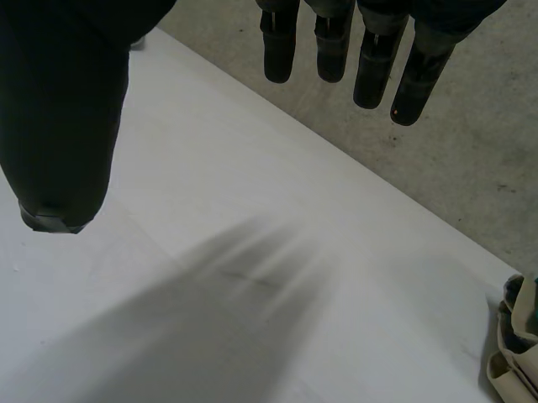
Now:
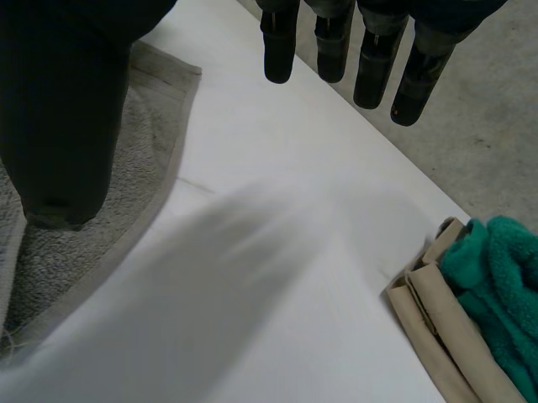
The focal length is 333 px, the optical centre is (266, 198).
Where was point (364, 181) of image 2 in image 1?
[406, 244]
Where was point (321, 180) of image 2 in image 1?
[369, 250]
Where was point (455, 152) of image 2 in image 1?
[479, 200]
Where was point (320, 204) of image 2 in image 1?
[379, 279]
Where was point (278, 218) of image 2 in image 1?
[347, 305]
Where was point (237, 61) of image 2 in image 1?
[254, 136]
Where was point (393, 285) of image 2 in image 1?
[493, 371]
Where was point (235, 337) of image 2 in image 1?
out of view
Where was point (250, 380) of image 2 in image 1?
out of view
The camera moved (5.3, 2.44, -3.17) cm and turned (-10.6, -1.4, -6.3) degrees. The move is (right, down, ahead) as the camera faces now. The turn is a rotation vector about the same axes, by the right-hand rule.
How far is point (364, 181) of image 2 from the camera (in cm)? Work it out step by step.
In image 1: (406, 244)
Lens distortion: small
Without the rotation = (406, 244) rotated by (10.6, 1.4, 6.3) degrees = (411, 198)
Disparity in x = 411 - 364 = 47 px
Pixels from centre = 411 - 266 = 145 px
Depth = (focal length * move right - pixels from centre * move ahead) / disparity = (333 * 5.3 - 145 * (-3.17)) / 47 = (1764.9 - (-459.65)) / 47 = 2224.55 / 47 = 47.3 cm
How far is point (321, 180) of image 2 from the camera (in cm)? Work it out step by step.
In image 1: (369, 250)
Lens distortion: small
Without the rotation = (369, 250) rotated by (10.6, 1.4, 6.3) degrees = (373, 200)
Disparity in x = 373 - 321 = 52 px
Pixels from centre = 373 - 266 = 107 px
Depth = (focal length * move right - pixels from centre * move ahead) / disparity = (333 * 5.3 - 107 * (-3.17)) / 52 = (1764.9 - (-339.19)) / 52 = 2104.09 / 52 = 40.5 cm
